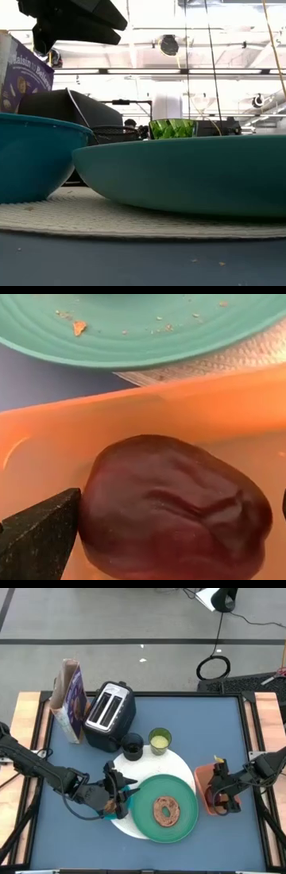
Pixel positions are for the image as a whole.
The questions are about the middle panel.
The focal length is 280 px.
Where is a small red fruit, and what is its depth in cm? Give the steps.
Location: (174, 512)
Edges: (82, 493), (265, 539)
Size in pixels = √((265 − 82)² + (539 − 493)²) = 189 px
Real size ≈ 6.5 cm
Depth = focal length × real size / size in pixels = 280 × 6.5 / 189 = 9.6 cm
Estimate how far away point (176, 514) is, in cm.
8.9
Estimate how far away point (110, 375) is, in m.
0.170
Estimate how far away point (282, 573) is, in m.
0.134
